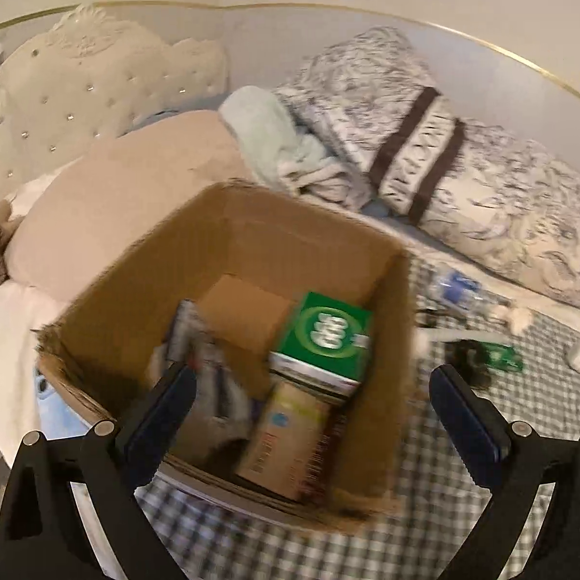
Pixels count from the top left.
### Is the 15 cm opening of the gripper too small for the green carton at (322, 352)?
no

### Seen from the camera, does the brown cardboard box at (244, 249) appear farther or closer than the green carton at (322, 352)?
farther

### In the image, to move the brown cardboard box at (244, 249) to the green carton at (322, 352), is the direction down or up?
down

